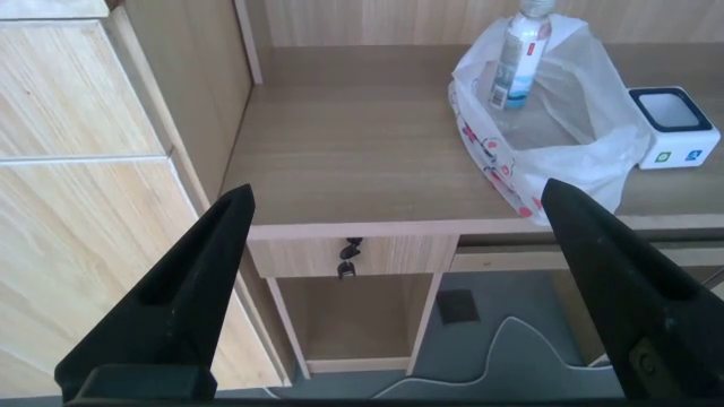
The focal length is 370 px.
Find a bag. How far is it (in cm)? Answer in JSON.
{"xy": [577, 130], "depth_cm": 55.7}
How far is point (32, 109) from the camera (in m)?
0.330
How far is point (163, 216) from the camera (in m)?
0.444
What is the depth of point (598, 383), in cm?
100.9
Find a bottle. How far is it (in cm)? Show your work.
Location: (528, 27)
Endpoints: (503, 47), (540, 59)
Size in pixels = sqrt((540 - 503)^2 + (59 - 47)^2) = 39 px
True size: about 5.0 cm
Depth = focal length * true size / size in pixels = 370 * 5.0 / 39 = 47.4 cm
